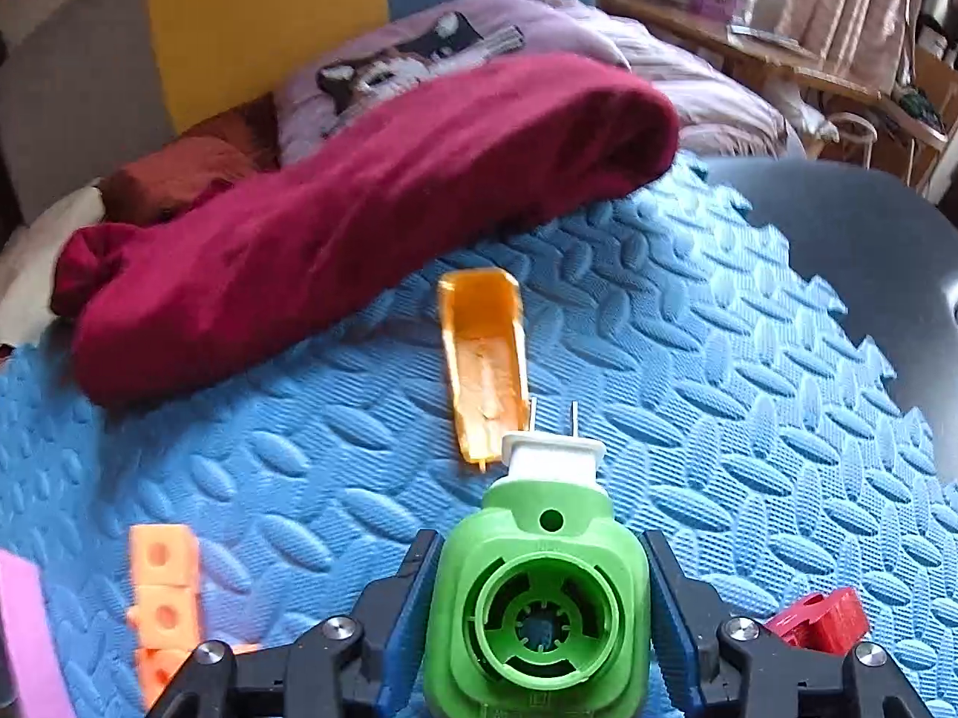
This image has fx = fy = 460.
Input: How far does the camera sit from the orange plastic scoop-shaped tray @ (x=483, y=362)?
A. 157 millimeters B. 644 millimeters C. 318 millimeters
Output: A. 157 millimeters
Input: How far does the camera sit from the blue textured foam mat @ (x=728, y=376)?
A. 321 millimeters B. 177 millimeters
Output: B. 177 millimeters
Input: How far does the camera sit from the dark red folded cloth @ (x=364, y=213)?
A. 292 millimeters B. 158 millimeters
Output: B. 158 millimeters
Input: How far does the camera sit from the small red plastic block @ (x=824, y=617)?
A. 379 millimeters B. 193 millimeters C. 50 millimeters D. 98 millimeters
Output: D. 98 millimeters
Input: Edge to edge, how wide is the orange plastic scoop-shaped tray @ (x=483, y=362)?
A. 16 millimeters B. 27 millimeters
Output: B. 27 millimeters
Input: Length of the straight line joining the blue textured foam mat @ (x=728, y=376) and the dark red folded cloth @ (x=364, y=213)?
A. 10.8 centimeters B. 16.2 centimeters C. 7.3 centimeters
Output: B. 16.2 centimeters
